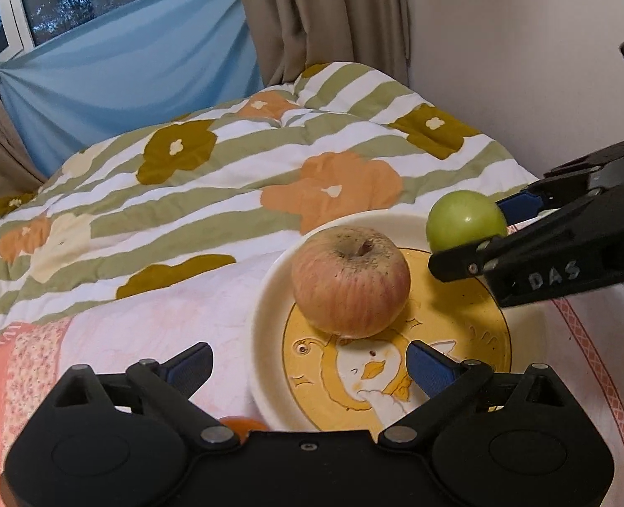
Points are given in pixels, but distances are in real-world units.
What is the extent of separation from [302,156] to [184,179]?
0.942 feet

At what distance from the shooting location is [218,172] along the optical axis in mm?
680

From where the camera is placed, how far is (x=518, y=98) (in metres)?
0.69

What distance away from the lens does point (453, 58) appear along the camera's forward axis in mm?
870

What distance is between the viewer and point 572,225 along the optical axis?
8.5 cm

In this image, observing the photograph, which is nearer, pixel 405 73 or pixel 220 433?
pixel 220 433

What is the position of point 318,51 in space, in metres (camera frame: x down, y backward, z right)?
(-0.723, -0.938, 0.026)

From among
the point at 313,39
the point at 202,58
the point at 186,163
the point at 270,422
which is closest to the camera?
the point at 270,422

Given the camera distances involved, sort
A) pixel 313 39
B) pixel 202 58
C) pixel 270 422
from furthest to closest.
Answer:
pixel 202 58
pixel 313 39
pixel 270 422

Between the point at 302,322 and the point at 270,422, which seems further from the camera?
the point at 302,322

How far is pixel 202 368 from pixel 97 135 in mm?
1457

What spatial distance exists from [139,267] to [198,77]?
0.98 meters

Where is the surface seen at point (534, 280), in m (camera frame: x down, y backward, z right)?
(0.009, -0.092, 0.081)

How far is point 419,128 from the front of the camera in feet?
2.44

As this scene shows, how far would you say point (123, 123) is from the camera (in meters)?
1.11

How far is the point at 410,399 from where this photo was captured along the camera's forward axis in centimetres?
17.0

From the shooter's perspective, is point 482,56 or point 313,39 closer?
point 482,56

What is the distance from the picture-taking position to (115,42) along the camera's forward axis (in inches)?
33.87

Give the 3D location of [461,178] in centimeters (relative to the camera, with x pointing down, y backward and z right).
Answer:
(-15.9, -57.7, 30.6)

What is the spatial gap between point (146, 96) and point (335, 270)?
1355 millimetres

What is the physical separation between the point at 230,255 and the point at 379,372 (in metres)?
0.39

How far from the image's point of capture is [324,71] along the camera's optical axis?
0.92 metres

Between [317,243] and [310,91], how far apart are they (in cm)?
95.1
